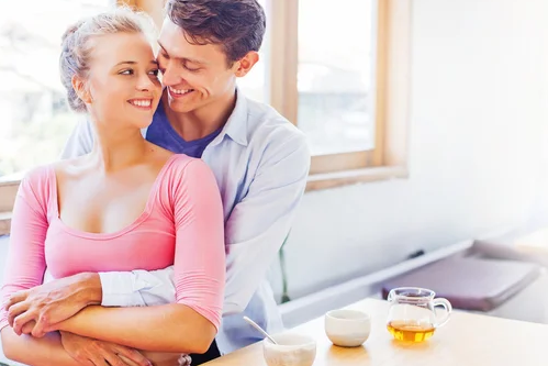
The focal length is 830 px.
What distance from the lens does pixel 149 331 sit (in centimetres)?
152

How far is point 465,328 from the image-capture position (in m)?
1.67

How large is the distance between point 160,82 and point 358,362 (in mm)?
746

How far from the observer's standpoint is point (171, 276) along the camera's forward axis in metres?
1.60

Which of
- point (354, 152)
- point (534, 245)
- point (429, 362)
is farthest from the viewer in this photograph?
point (354, 152)

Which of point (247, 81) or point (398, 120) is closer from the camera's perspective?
point (247, 81)

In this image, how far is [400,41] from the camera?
375cm

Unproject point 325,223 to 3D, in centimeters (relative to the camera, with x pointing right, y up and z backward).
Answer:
(20, -16, -327)

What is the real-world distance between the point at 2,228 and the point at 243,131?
0.65 m

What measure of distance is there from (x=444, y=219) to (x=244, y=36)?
247 cm

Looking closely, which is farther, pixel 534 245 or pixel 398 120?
pixel 398 120

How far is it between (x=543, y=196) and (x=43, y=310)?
12.9ft

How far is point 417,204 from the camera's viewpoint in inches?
153

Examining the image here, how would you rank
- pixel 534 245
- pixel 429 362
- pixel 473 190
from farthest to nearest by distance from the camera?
pixel 473 190, pixel 534 245, pixel 429 362

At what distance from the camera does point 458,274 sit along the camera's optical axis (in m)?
3.43

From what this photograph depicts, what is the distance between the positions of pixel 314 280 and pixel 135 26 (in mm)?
1728

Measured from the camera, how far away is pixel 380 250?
3633mm

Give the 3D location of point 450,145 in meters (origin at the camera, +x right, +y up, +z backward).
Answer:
(0.88, 0.18, -4.12)

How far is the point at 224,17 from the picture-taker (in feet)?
5.95

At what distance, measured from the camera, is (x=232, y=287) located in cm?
177

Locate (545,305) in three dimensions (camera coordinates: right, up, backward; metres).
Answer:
(1.38, -0.62, -4.24)

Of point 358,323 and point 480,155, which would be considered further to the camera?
point 480,155

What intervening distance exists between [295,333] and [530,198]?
3675mm
